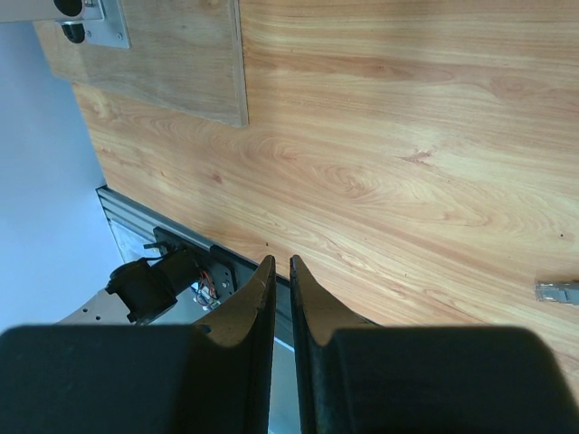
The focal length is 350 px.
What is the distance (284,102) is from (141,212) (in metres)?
0.428

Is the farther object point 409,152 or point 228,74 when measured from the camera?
point 228,74

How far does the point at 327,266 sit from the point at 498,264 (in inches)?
6.95

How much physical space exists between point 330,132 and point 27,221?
2.113 ft

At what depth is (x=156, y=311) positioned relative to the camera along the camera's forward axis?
498mm

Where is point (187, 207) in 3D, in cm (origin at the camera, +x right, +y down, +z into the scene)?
(-15.1, -1.2, 54.1)

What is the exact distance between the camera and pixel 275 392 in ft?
2.145

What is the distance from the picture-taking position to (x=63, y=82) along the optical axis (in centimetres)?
63.3

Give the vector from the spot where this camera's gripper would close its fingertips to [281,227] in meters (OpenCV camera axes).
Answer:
(-0.003, -0.006, 0.270)

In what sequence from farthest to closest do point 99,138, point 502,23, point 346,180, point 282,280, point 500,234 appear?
1. point 99,138
2. point 282,280
3. point 346,180
4. point 500,234
5. point 502,23

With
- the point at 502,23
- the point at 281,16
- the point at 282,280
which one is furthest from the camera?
the point at 282,280

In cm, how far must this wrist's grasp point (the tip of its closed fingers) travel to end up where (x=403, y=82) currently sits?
17.8

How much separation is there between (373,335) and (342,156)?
294 mm

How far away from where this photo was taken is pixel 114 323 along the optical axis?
1.483ft

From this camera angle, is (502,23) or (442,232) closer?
(502,23)

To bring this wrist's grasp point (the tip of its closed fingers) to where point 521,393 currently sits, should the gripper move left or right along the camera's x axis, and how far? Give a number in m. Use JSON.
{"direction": "right", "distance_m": 0.022}

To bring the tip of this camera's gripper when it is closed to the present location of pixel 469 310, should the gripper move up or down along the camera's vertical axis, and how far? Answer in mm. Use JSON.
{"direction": "down", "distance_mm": 64}

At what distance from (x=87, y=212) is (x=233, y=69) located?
576 mm

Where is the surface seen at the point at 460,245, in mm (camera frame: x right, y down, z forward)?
(143, 25, 284)

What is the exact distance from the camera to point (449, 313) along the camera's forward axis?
32.4 centimetres

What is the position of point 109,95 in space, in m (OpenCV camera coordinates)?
(-0.269, -0.183, 0.529)

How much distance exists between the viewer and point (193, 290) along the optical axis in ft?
2.146

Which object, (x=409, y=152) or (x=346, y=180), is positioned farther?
(x=346, y=180)

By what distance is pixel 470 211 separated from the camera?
0.874 feet

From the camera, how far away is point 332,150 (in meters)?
0.321

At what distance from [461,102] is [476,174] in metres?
0.053

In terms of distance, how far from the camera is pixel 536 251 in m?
0.249
